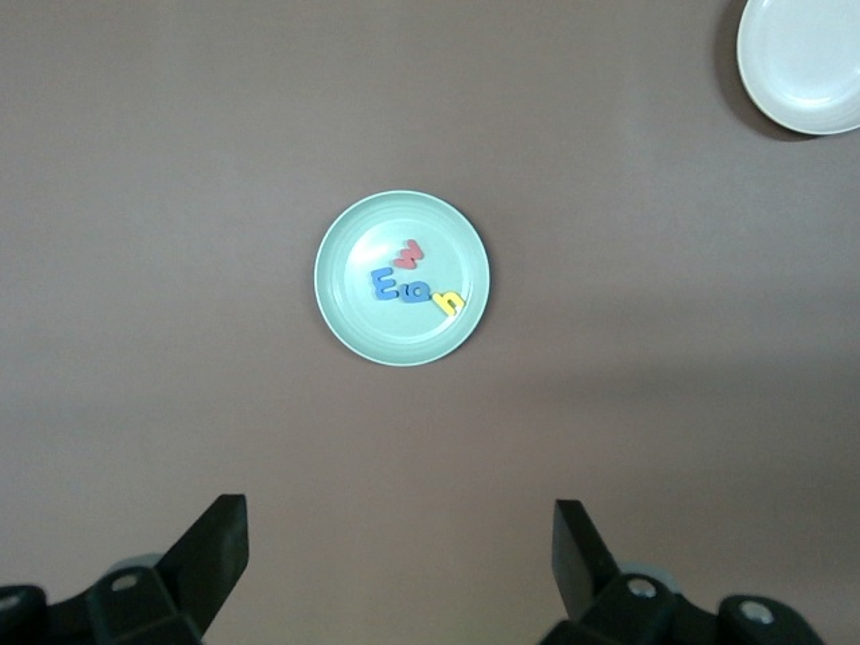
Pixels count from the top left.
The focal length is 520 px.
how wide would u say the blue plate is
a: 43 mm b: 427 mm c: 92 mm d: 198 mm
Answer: d
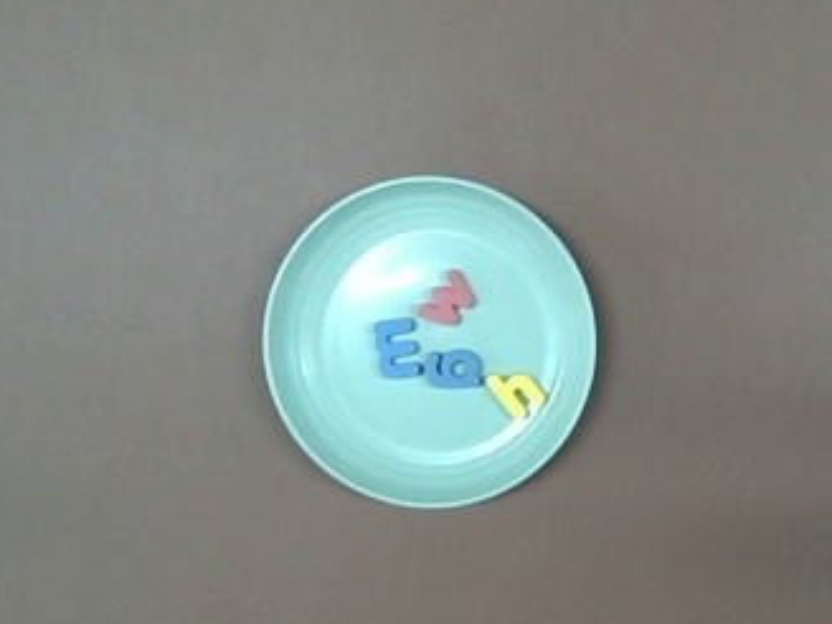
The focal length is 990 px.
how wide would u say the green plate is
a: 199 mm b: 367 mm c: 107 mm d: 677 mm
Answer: a
